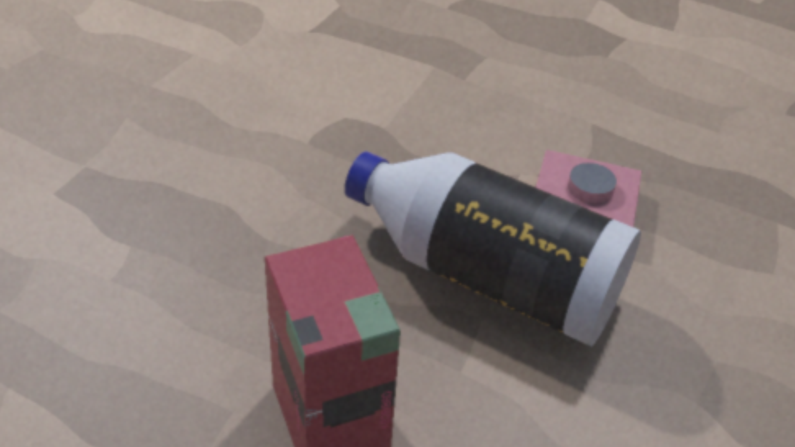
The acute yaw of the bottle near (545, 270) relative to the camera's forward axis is 62 deg.
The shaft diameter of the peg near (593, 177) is 2.9 centimeters.
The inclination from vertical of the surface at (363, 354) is 0 deg.
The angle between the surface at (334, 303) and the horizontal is 0 deg.
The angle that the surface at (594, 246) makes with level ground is 16 deg.
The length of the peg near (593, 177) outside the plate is 0.9 centimeters.
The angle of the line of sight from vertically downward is 45 deg.
